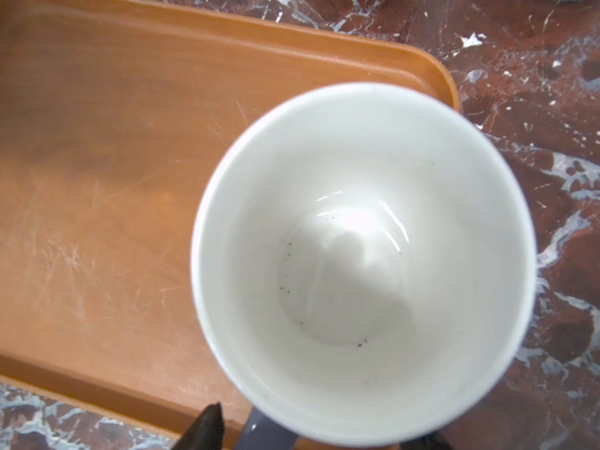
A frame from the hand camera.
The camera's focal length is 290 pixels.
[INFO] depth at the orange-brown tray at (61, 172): 18.0 centimetres
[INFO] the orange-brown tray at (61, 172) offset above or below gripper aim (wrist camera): up by 4.8 centimetres
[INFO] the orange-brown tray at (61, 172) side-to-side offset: left by 14.9 centimetres
